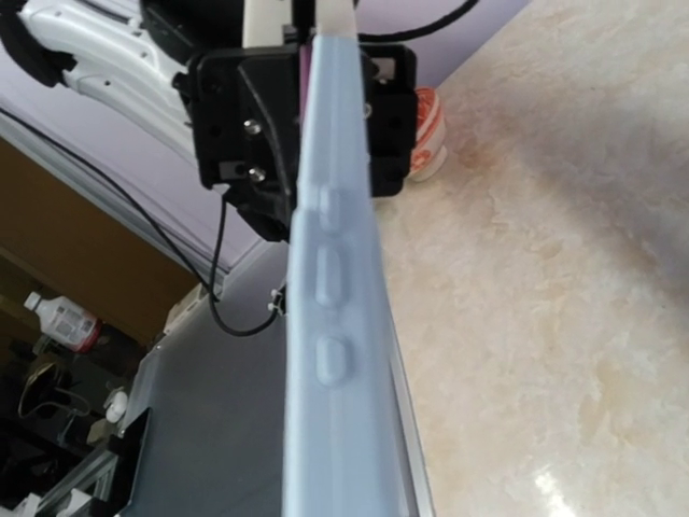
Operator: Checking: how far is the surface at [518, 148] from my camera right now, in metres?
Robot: 0.472
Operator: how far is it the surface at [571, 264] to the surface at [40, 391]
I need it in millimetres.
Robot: 3408
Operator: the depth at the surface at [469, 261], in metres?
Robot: 0.432
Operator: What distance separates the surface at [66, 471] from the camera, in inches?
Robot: 122.6
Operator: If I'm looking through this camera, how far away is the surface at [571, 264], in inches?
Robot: 13.7
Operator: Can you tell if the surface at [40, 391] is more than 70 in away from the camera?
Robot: Yes
